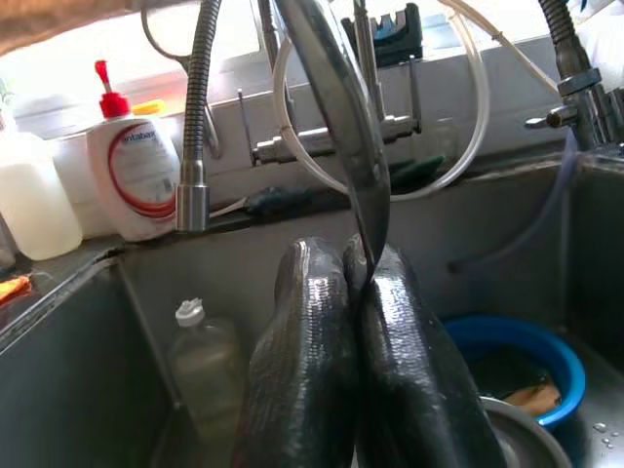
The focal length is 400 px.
Seen from the camera, pixel (495,402) lies at a depth of 30 cm.
The distance between the lens and the thin silver metal utensil at (335,116) is 6 cm.
The range from the camera to pixel (14,376) is 27 cm.
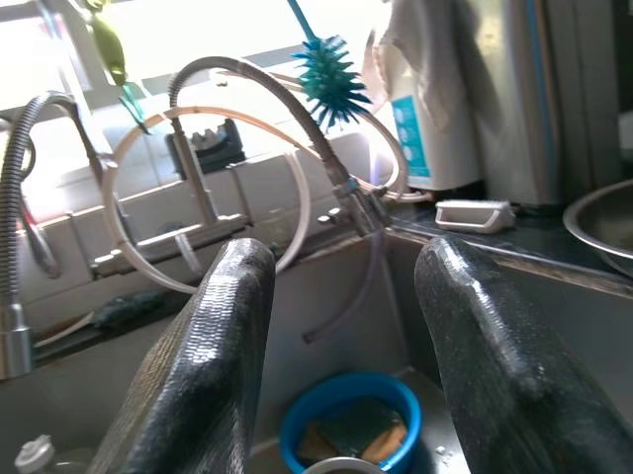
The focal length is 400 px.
Seen from the camera, the blue tub at (346,425) lies at a depth of 46 cm.
The distance between the lens and pixel (545,199) is 37 cm.
The range from the camera to pixel (293,218) is 51 cm.
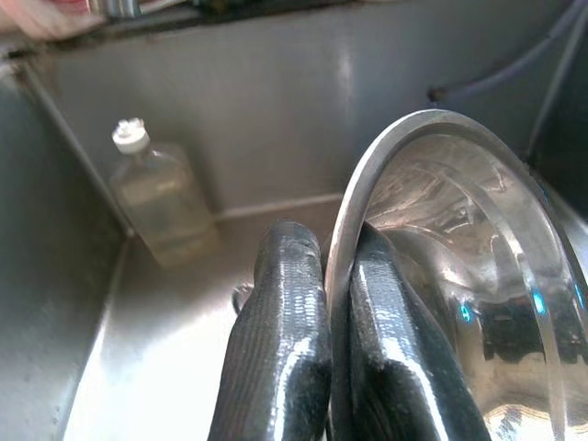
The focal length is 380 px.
Seen from the camera, pixel (326,96) lies at a depth of 35 cm.
The distance between the lens and pixel (552,130) is 39 cm.
The range from the camera to pixel (242,226) is 43 cm.
